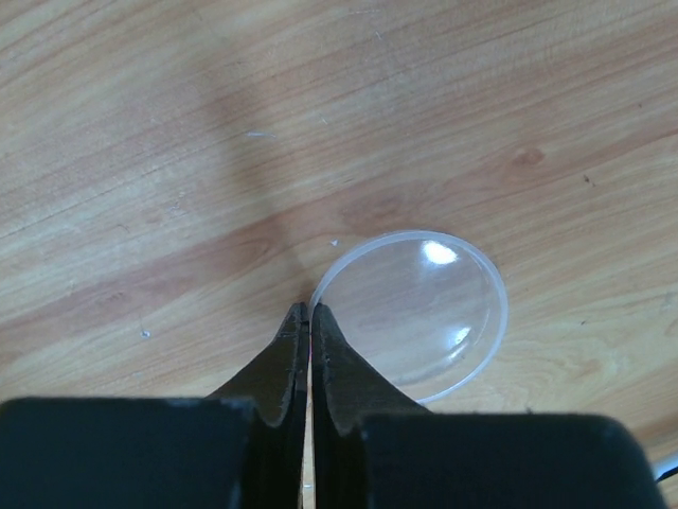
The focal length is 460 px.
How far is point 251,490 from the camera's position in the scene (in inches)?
1.43

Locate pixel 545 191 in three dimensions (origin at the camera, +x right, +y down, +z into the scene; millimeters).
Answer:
(64, -20, 146)

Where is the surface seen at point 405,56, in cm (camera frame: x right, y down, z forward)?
(1.8, -5.3, 12.4)

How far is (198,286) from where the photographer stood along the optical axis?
14.3cm

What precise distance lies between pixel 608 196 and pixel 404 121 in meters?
0.073

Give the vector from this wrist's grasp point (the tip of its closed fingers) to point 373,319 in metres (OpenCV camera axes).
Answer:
(0.021, 0.003, 0.007)

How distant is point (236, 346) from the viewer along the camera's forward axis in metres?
0.153

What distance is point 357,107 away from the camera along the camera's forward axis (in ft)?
0.420

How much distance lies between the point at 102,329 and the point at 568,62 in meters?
0.162

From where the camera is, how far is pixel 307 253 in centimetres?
14.3

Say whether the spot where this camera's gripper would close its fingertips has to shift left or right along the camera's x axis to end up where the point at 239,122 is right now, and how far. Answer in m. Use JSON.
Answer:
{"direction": "left", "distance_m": 0.018}

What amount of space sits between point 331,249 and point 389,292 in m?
0.025

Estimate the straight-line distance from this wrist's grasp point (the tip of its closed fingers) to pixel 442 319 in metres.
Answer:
0.046

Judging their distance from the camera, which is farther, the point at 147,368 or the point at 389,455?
the point at 147,368

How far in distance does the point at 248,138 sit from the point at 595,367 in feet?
0.506

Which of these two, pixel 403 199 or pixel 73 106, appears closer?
pixel 73 106

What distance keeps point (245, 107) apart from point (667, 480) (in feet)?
0.792

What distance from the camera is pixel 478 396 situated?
17.7 centimetres

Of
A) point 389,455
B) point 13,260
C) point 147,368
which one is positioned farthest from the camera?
point 147,368

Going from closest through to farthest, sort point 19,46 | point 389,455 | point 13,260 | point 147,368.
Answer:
point 389,455
point 19,46
point 13,260
point 147,368

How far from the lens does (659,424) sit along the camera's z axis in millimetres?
197

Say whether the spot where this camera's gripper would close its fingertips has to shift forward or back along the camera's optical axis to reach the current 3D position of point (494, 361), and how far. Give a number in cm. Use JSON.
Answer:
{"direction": "forward", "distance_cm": 2.2}

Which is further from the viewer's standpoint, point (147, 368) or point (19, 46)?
point (147, 368)

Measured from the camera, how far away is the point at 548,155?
14.2 cm

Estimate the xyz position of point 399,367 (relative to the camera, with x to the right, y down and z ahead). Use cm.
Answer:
(2.2, 4.1, 16.6)

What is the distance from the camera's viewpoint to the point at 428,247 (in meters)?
0.149

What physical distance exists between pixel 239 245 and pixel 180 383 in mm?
57
